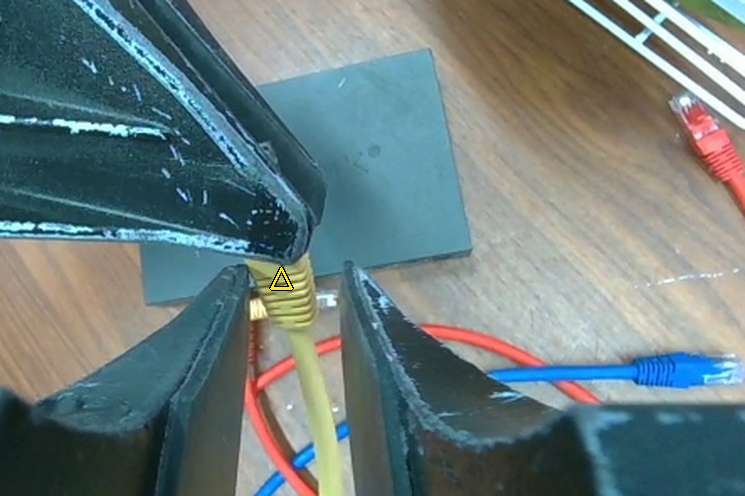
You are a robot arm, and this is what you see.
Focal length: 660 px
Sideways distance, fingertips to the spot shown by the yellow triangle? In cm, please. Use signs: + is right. -0.2
